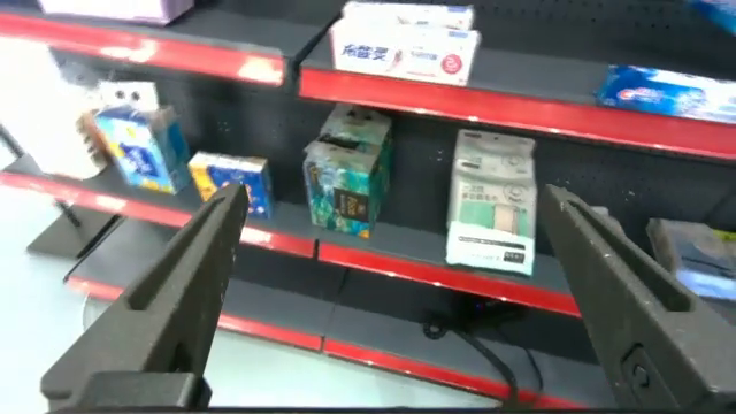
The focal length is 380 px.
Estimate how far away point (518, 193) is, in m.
0.78
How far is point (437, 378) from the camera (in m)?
1.00
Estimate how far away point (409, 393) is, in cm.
102.5
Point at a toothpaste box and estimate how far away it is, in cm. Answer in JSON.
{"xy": [656, 91], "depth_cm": 45.8}
